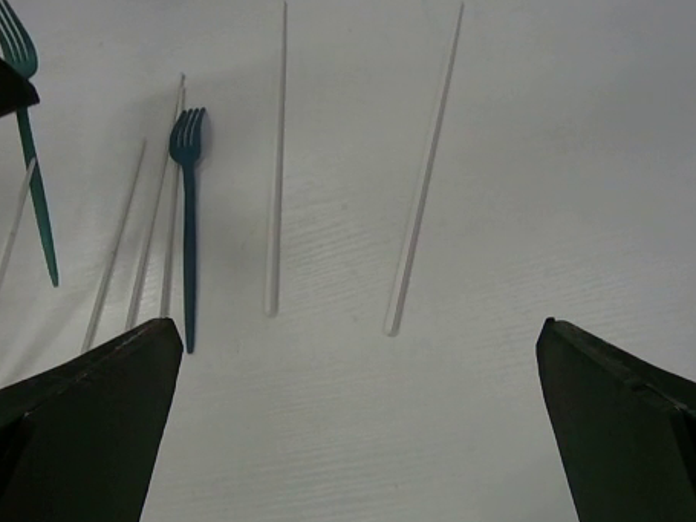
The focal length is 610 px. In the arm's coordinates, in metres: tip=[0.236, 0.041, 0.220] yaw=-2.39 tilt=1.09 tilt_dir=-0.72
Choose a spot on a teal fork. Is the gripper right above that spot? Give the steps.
Teal fork: pixel (11, 32)
Where the gripper would land: (433, 364)
Gap right in the picture ≈ -0.255 m
Gap up in the picture ≈ 0.209 m
Picture right, in the arm's axes = (cos(yaw), sin(yaw)) = (cos(-2.39), sin(-2.39)) = (-0.731, -0.683)
Picture up, in the arm's axes = (-sin(yaw), cos(yaw)) = (0.683, -0.731)
Move = gap right × picture right + gap up × picture up = -0.255 × (-0.731, -0.683) + 0.209 × (0.683, -0.731) = (0.329, 0.021) m
New position = tip + move = (0.236, 0.041) + (0.329, 0.021) = (0.565, 0.062) m
Length of the move = √(0.329² + 0.021²) = 0.330 m
Lined up (within 0.02 m)? 0.330 ≥ 0.02, so no
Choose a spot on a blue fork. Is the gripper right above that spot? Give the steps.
Blue fork: pixel (187, 132)
Where the gripper would land: (433, 364)
Gap right in the picture ≈ -0.166 m
Gap up in the picture ≈ 0.162 m
Picture right, in the arm's axes = (cos(yaw), sin(yaw)) = (cos(-2.39), sin(-2.39)) = (-0.731, -0.683)
Picture up, in the arm's axes = (-sin(yaw), cos(yaw)) = (0.683, -0.731)
Move = gap right × picture right + gap up × picture up = -0.166 × (-0.731, -0.683) + 0.162 × (0.683, -0.731) = (0.232, -0.005) m
New position = tip + move = (0.236, 0.041) + (0.232, -0.005) = (0.468, 0.036) m
Length of the move = √(0.232² + (-0.005)²) = 0.232 m
Lined up (within 0.02 m)? 0.232 ≥ 0.02, so no
